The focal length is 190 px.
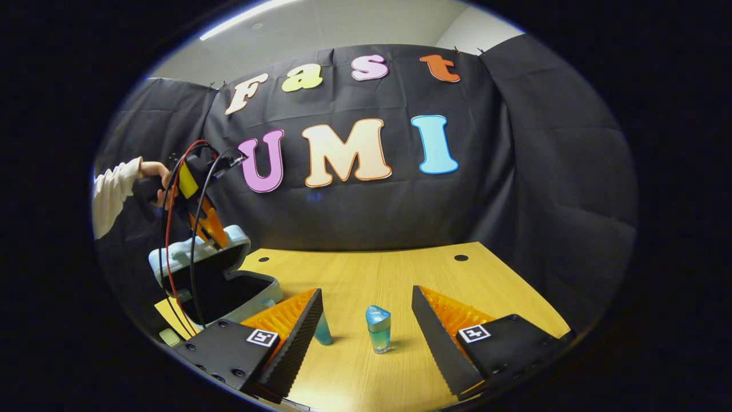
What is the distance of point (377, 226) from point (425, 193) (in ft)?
0.824

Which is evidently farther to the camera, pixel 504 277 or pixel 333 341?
pixel 504 277

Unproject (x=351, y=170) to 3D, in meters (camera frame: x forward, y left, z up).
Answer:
(0.736, 0.056, 0.197)

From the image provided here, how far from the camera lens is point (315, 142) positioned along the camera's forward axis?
731mm

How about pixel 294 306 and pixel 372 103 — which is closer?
pixel 294 306

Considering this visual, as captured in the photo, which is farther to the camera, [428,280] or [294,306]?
[428,280]

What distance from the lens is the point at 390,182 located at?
28.66 inches

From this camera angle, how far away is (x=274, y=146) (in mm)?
743

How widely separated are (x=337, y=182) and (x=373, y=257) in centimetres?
37.7

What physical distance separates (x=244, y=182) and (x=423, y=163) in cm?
87.4

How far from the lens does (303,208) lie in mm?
791

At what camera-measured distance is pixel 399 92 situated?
67.7 centimetres

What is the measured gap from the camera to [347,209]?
768 mm

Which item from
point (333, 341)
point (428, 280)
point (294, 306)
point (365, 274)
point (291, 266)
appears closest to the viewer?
point (294, 306)

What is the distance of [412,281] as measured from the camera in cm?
52.1

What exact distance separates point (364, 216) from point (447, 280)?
43.4 cm

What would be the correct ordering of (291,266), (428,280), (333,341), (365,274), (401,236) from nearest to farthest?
(333,341) → (428,280) → (365,274) → (291,266) → (401,236)

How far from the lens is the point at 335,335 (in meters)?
0.315

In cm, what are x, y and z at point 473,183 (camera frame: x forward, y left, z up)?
(68.8, -46.1, 14.2)

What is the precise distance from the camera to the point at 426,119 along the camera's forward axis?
0.667 metres

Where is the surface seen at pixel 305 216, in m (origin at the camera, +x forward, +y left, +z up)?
(0.799, 0.272, -0.017)

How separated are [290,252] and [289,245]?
41 millimetres

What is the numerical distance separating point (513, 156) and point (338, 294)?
987mm
